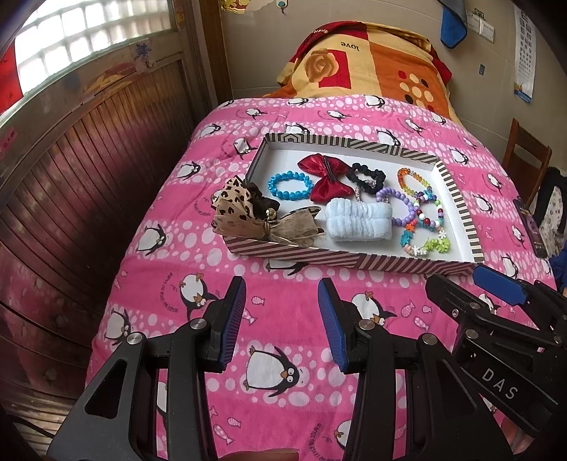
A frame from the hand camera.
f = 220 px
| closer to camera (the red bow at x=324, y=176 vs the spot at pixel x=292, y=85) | red bow at x=324, y=176 |
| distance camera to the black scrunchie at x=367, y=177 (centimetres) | 30.4 |
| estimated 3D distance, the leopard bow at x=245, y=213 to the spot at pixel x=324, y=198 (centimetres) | 10.9 |
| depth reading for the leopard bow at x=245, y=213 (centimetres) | 20.9 |
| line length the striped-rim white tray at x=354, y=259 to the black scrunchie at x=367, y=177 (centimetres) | 16.1 |
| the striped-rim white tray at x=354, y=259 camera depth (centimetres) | 20.0 |
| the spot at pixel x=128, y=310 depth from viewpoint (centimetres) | 19.6 |
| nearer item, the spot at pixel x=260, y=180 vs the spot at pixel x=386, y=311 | spot at pixel x=386, y=311 |
